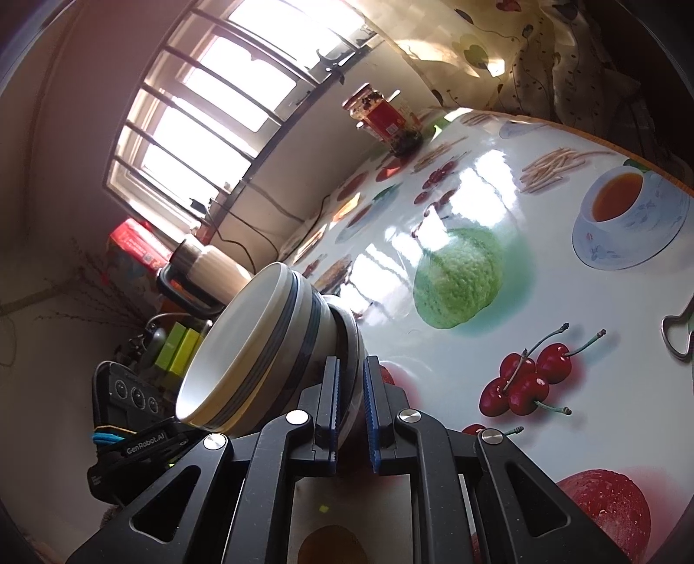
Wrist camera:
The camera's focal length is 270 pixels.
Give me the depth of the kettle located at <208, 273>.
56.1 centimeters
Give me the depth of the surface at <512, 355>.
10.8 centimeters
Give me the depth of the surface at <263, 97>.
58.4 centimeters
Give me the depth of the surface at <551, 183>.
13.2 centimeters
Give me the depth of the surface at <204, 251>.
57.4 centimeters
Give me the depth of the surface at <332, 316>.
14.1 centimeters
